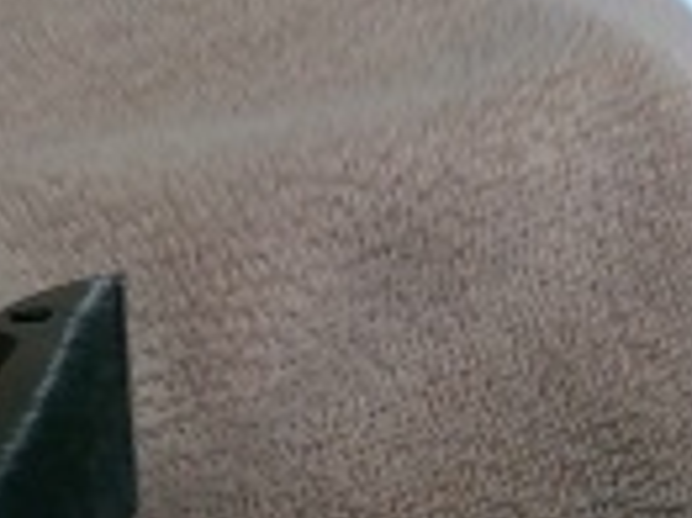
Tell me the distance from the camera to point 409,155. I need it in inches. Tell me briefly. 5 in from the camera.
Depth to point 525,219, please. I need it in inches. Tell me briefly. Around 5 in.
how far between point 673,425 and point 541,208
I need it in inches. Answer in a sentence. I'd say 1 in.
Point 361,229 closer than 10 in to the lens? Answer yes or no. Yes.
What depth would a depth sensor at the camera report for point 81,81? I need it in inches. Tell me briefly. 6 in or so.
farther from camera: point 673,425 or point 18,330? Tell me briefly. Point 673,425.
